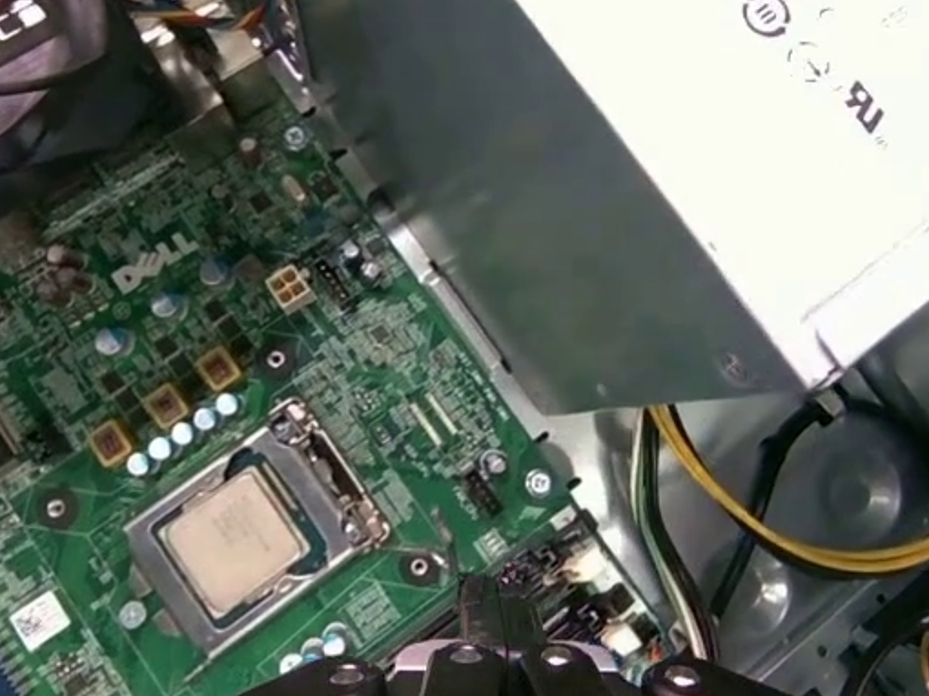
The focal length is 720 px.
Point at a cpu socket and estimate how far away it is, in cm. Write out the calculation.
Location: (239, 542)
Opposite edges: (160, 598), (345, 462)
Size in pixels = √((345 − 160)² + (598 − 462)²) = 230 px
Actual size ≈ 6.4 cm
Distance from the camera = focal length × actual size ÷ size in pixels = 720 × 6.4 ÷ 230 = 20.0 cm
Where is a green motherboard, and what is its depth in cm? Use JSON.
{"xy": [206, 323], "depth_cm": 22.0}
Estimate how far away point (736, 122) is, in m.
0.090
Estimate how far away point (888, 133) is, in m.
0.091
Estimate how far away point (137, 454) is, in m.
0.205
